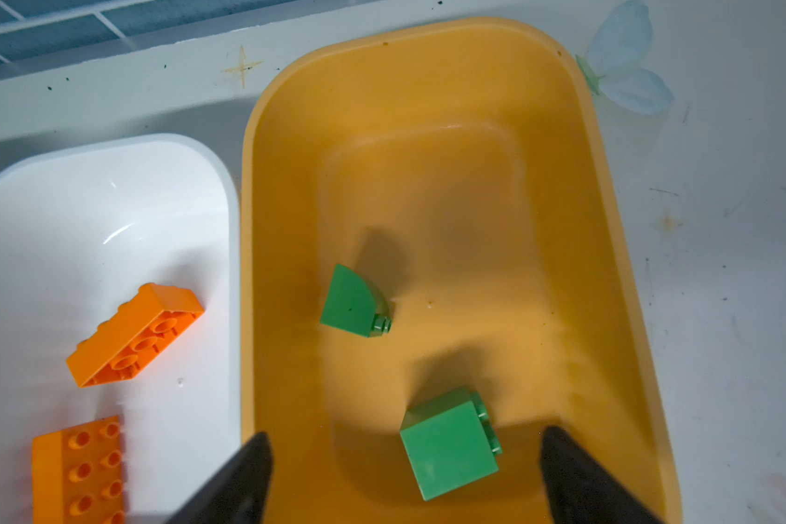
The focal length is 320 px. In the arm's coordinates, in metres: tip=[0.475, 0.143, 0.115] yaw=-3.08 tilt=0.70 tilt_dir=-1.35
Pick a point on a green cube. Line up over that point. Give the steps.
Green cube: pixel (449, 443)
Spot straight below the gripper: (420, 392)
Gap right in the picture ≈ 0.016 m
Gap up in the picture ≈ -0.016 m
Picture right, in the arm's axes = (cos(yaw), sin(yaw)) = (cos(-3.08), sin(-3.08)) = (-0.998, -0.062)
Picture up, in the arm's axes = (-sin(yaw), cos(yaw)) = (0.062, -0.998)
Move = gap right * picture right + gap up * picture up = 0.016 * (-0.998, -0.062) + (-0.016) * (0.062, -0.998) = (-0.017, 0.015) m
Target = tip + move = (0.475, 0.143) + (-0.017, 0.015) = (0.458, 0.158) m
Length of the move = sqrt((-0.017)^2 + 0.015^2) = 0.023 m
Lined up before the move (within 0.02 m)? 0.023 >= 0.02, so no
